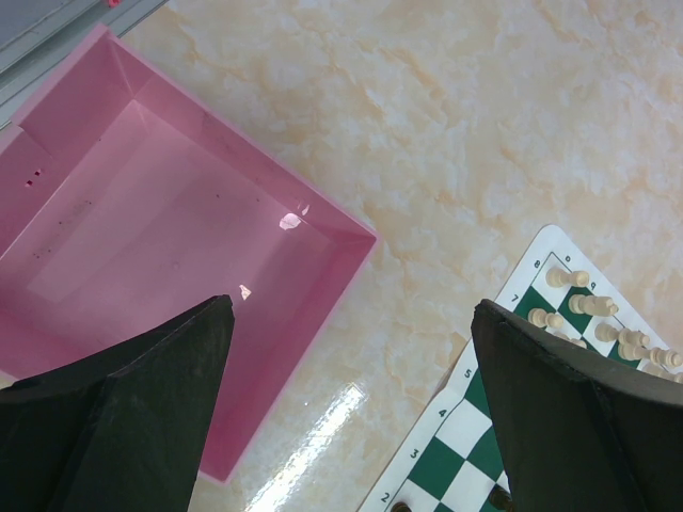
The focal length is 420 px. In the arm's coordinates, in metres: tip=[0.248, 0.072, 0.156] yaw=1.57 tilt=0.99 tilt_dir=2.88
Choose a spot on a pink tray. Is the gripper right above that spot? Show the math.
Pink tray: at (143, 208)
Going straight down, the gripper lands at: (276, 298)
Gap right in the image: about -0.083 m
Gap up in the image: about 0.056 m
Image right, in the arm's axes = (cos(yaw), sin(yaw)) = (cos(1.57), sin(1.57)) = (0.001, 1.000)
Image up, in the arm's axes = (-sin(yaw), cos(yaw)) = (-1.000, 0.001)
Move = gap right * image right + gap up * image up = -0.083 * (0.001, 1.000) + 0.056 * (-1.000, 0.001) = (-0.056, -0.083) m
Target = tip + move = (0.248, 0.072) + (-0.056, -0.083) = (0.192, -0.011) m
Length of the move = sqrt((-0.056)^2 + (-0.083)^2) = 0.100 m
Lined up (within 0.02 m)? 0.100 >= 0.02, so no
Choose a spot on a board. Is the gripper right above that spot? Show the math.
Board: at (446, 466)
Going straight down, the gripper lands at: (276, 298)
Gap right in the image: about 0.134 m
Gap up in the image: about -0.133 m
Image right, in the arm's axes = (cos(yaw), sin(yaw)) = (cos(1.57), sin(1.57)) = (0.001, 1.000)
Image up, in the arm's axes = (-sin(yaw), cos(yaw)) = (-1.000, 0.001)
Move = gap right * image right + gap up * image up = 0.134 * (0.001, 1.000) + (-0.133) * (-1.000, 0.001) = (0.133, 0.134) m
Target = tip + move = (0.248, 0.072) + (0.133, 0.134) = (0.381, 0.206) m
Length of the move = sqrt(0.133^2 + 0.134^2) = 0.189 m
Lined up (within 0.02 m)? 0.189 >= 0.02, so no
